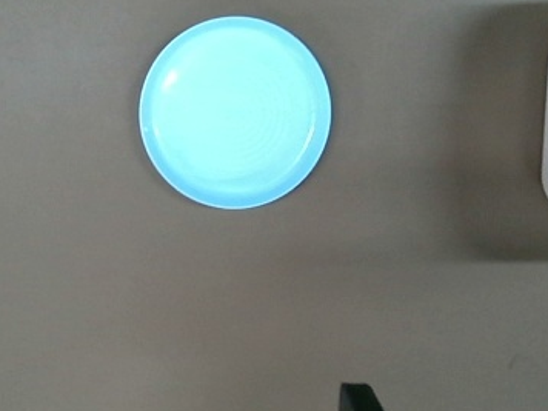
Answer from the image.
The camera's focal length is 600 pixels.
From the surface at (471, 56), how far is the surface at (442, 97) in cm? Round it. 5cm.
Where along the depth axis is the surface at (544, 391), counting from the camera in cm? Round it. 68cm.
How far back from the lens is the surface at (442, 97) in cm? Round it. 62cm.
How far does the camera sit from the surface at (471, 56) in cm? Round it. 61cm.
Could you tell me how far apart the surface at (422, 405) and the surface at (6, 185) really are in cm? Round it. 50cm.
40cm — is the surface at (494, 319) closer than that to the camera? Nope.
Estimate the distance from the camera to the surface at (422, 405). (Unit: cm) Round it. 67cm.
